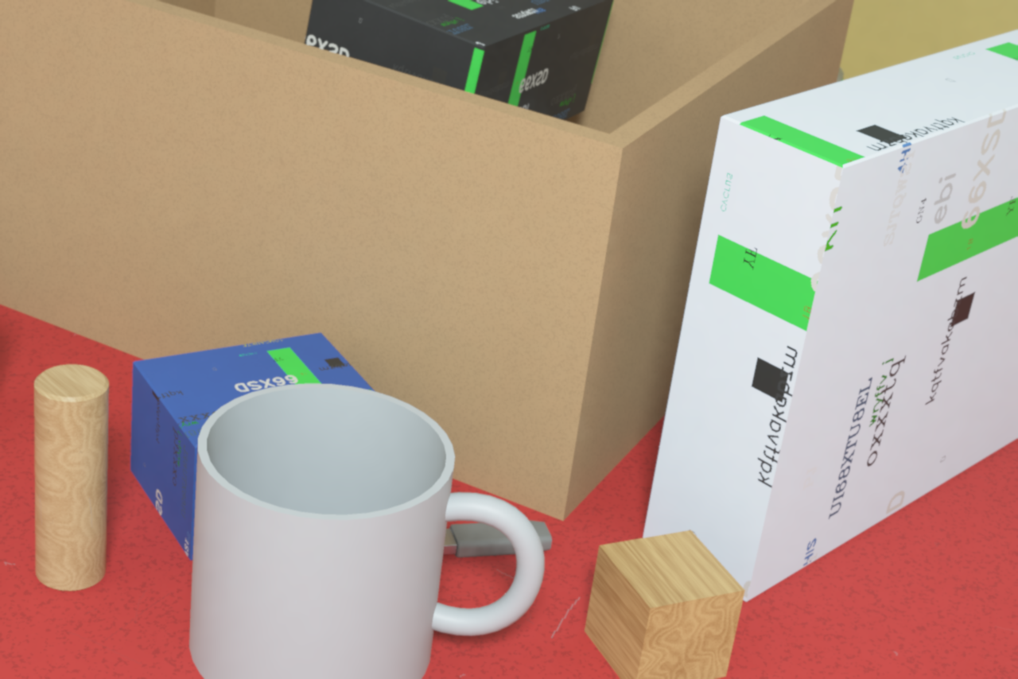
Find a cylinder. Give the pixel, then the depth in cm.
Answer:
(71,476), 64.3 cm

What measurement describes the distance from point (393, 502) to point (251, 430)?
6.1 cm

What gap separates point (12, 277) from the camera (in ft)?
2.79

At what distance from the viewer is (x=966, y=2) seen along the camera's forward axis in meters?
1.24

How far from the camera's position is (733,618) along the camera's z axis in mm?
657

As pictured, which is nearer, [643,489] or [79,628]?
[79,628]

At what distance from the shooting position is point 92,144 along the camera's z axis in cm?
79.4

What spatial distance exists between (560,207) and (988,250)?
0.619ft

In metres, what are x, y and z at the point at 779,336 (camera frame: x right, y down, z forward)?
(0.101, -0.001, 0.666)

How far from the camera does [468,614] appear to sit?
2.111 feet

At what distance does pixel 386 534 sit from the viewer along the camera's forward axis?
23.29 inches

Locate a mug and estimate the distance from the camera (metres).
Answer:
(333, 566), 0.590 metres

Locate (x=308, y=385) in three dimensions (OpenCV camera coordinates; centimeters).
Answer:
(-7.4, 1.7, 65.7)

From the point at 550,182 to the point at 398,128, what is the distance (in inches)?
2.73

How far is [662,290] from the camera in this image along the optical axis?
776 millimetres

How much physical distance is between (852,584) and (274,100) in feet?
1.03

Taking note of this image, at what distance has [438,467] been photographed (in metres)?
0.64

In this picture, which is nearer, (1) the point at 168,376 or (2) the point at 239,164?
(1) the point at 168,376

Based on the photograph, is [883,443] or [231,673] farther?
[883,443]
